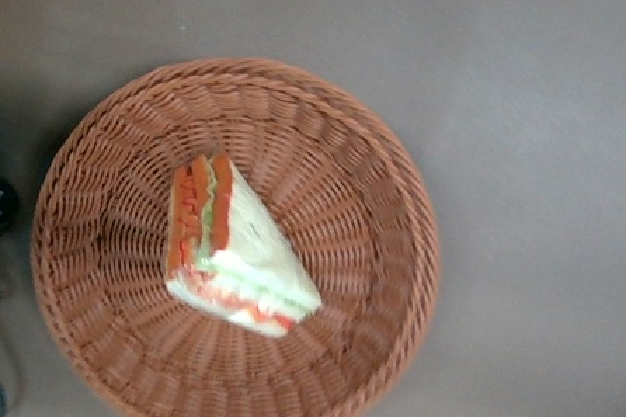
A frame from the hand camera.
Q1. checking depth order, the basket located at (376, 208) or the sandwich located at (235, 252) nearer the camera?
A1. the sandwich

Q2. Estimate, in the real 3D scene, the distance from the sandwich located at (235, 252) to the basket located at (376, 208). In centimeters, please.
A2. ~14 cm

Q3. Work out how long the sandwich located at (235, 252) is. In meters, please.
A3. ~0.14 m

